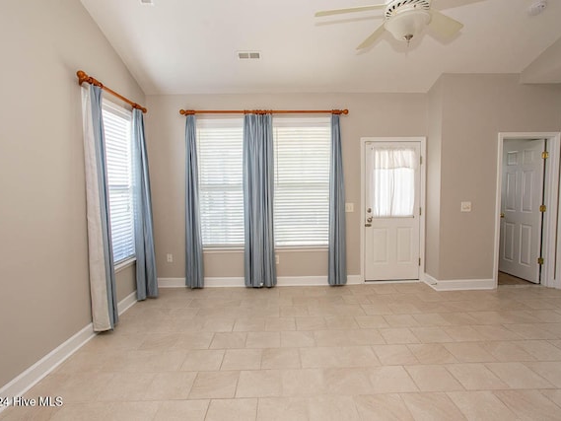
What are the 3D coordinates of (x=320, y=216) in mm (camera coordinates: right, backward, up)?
(636, -4306, -92)

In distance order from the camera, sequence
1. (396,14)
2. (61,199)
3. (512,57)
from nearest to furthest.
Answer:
(396,14) → (61,199) → (512,57)

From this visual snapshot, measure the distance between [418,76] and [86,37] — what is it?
160 inches

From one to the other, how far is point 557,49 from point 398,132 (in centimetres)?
195

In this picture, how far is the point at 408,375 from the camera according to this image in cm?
216

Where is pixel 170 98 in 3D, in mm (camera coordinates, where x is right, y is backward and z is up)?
(-1641, -4183, 1677)

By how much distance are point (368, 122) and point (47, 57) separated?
3.76 m

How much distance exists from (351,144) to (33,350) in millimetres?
4176

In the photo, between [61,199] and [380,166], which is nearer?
[61,199]

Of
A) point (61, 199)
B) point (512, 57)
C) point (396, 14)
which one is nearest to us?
point (396, 14)

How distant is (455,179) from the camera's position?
390 cm

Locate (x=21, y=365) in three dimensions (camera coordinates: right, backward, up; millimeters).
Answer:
(-1922, -2109, -1150)

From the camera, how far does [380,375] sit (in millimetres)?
2174

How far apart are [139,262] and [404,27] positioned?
3836 mm

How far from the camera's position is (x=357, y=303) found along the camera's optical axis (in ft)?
11.8

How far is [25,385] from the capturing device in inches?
83.5

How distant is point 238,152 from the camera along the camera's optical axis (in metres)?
4.24

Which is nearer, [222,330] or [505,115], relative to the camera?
[222,330]

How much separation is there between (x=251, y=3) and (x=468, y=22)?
7.89 feet

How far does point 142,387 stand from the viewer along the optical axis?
83.2 inches

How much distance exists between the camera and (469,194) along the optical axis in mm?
3916

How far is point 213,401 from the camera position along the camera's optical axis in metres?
1.96

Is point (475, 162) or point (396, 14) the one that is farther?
point (475, 162)
